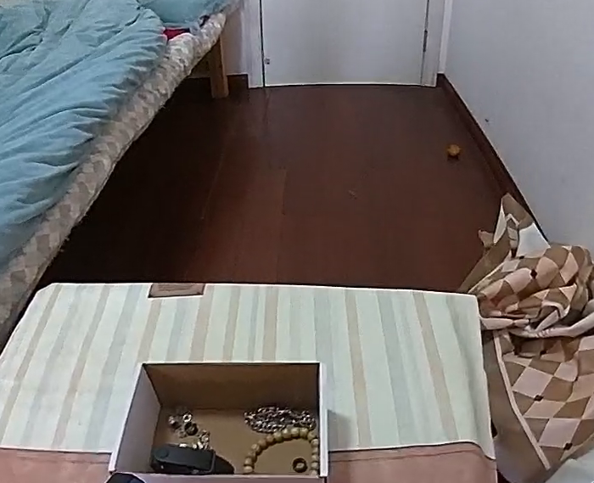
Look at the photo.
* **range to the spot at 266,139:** 209.1 cm.
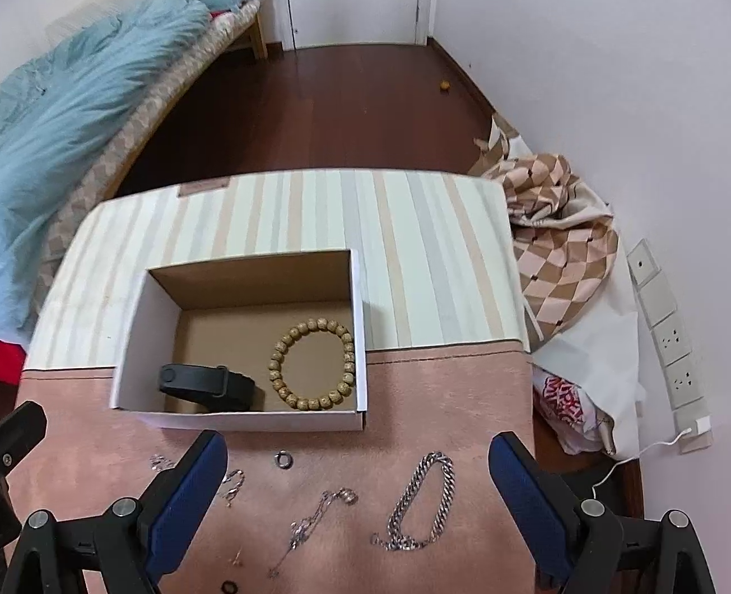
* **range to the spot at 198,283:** 27.0 cm.
